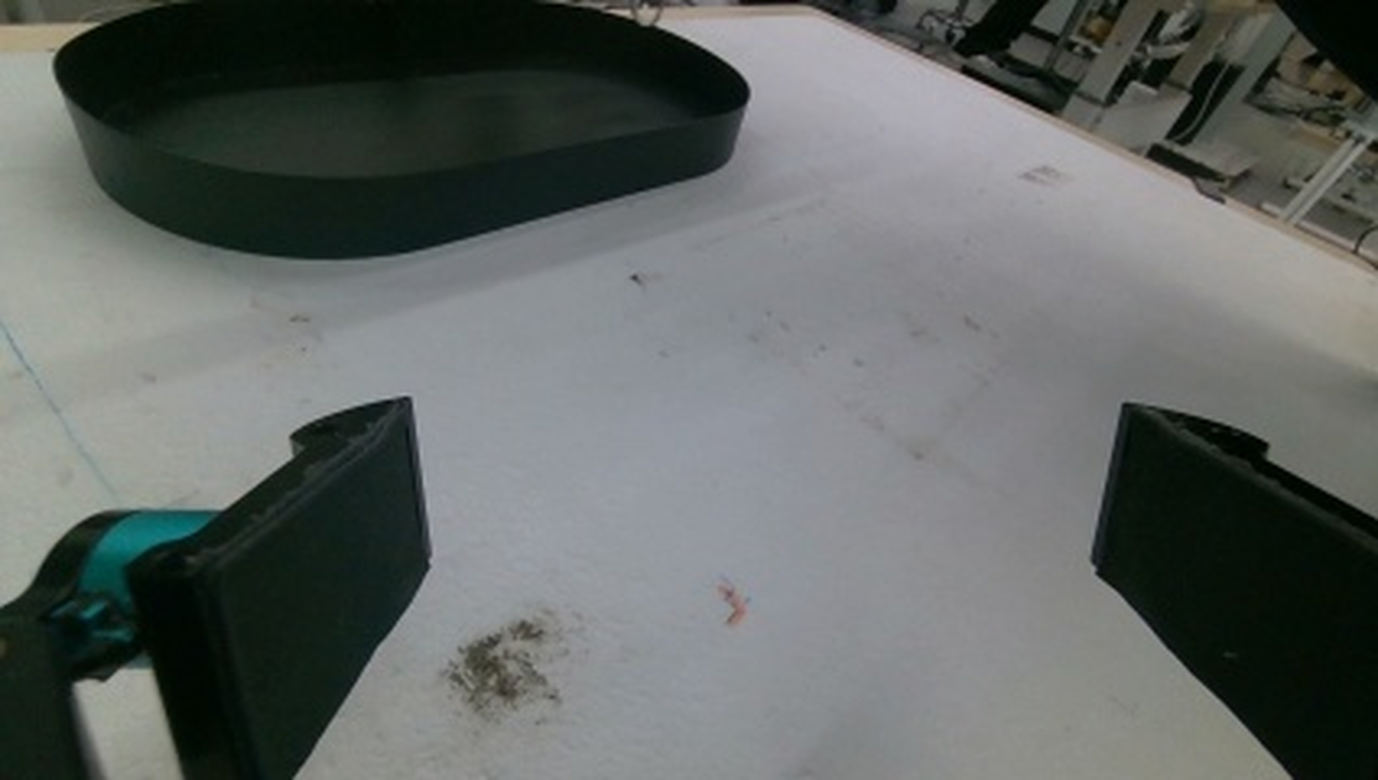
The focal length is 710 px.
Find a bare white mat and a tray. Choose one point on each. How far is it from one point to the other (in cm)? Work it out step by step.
Bare white mat: at (911, 404), depth ≈ 25.6 cm
Tray: at (407, 196), depth ≈ 23.6 cm
Offset in the image plane ≈ 18.9 cm
Depth offset = 25.6 − 23.6 = 2.0 cm
Total distance = √(offset in the image plane² + depth offset²) = √(18.9² + 2.0²) = 19.0 cm
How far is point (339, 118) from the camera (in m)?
0.30
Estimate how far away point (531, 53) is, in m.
0.40
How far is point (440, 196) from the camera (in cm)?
24.5
